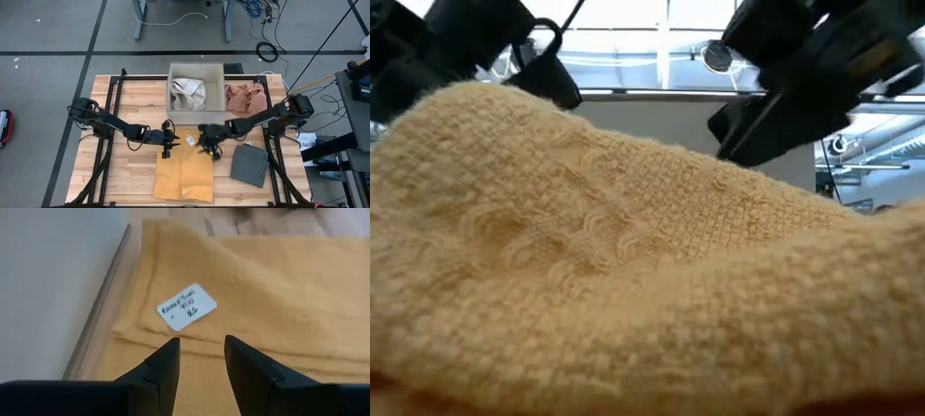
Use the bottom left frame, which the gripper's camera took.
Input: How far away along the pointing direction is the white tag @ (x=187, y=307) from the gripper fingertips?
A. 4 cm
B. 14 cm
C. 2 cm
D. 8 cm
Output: D. 8 cm
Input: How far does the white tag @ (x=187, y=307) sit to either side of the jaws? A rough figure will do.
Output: Left: 1 cm.
